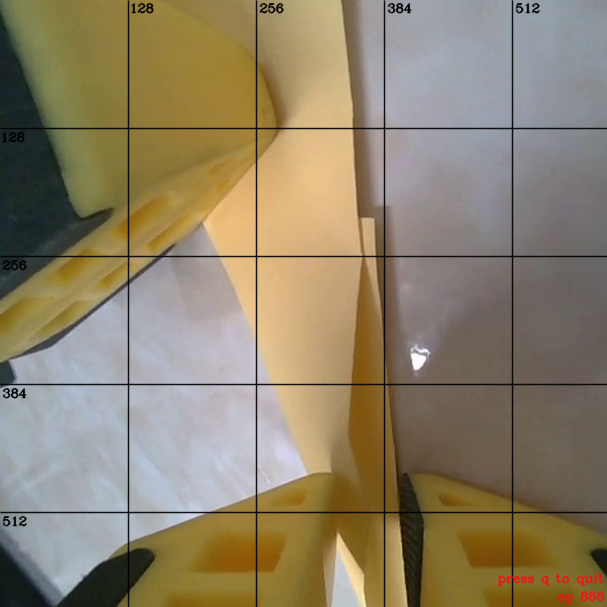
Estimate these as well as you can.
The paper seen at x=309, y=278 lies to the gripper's left.
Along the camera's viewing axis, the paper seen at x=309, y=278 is nine centimetres out.
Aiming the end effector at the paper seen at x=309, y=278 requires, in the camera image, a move up.
